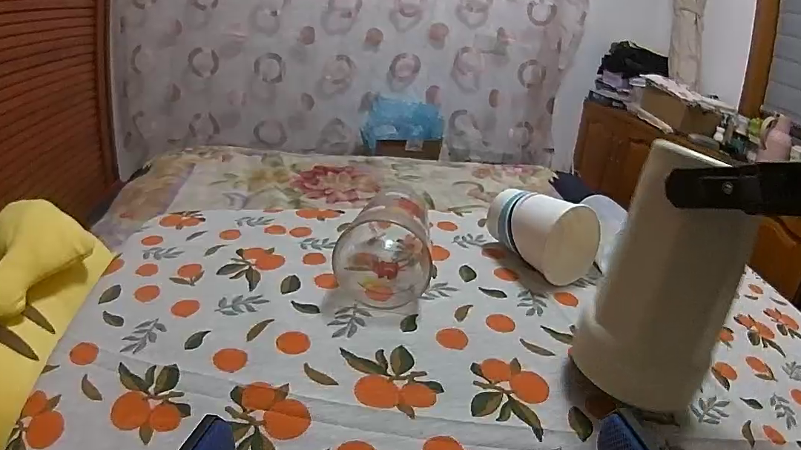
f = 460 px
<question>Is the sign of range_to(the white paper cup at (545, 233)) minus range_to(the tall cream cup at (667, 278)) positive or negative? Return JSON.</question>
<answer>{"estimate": "positive"}</answer>
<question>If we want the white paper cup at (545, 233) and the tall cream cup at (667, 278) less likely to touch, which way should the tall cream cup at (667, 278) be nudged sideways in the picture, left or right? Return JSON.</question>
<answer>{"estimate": "right"}</answer>
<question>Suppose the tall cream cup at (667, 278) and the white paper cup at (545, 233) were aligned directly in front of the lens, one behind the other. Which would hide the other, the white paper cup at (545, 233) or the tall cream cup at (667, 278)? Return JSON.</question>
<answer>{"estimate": "the tall cream cup"}</answer>
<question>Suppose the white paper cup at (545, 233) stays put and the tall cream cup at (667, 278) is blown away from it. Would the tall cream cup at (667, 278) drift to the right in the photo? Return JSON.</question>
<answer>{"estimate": "yes"}</answer>
